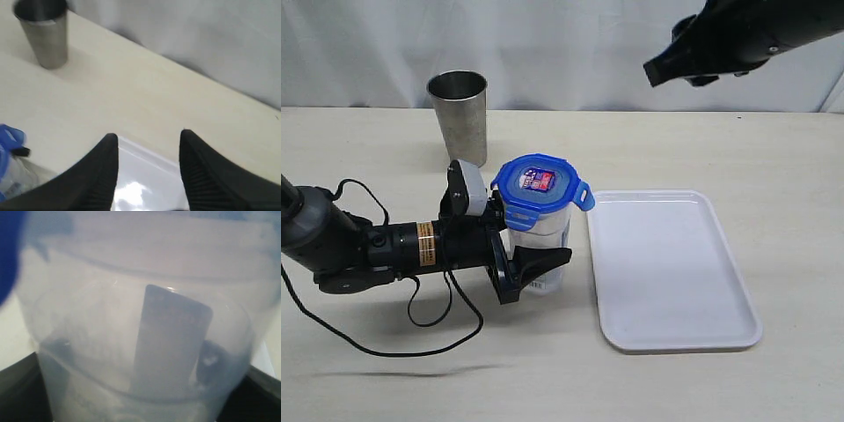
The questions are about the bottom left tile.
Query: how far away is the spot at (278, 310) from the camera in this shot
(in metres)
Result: about 0.316 m
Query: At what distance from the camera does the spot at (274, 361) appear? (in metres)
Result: about 0.237 m
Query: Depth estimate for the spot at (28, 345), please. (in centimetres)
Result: about 23.3 cm
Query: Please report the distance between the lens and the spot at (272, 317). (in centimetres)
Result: about 30.5 cm
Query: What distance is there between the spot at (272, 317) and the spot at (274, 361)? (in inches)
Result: about 3.6 in
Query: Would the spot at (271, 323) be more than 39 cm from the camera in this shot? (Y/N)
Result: N
